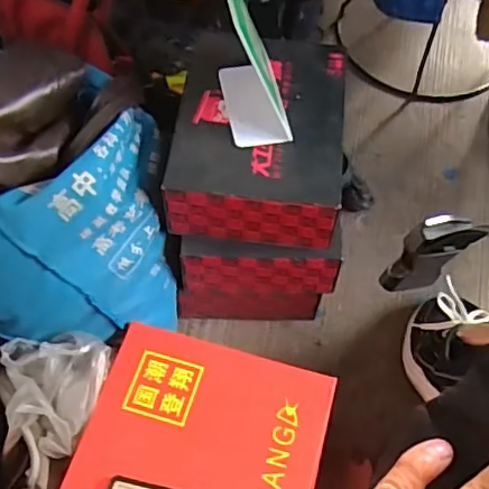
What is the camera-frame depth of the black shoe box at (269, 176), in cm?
65.6
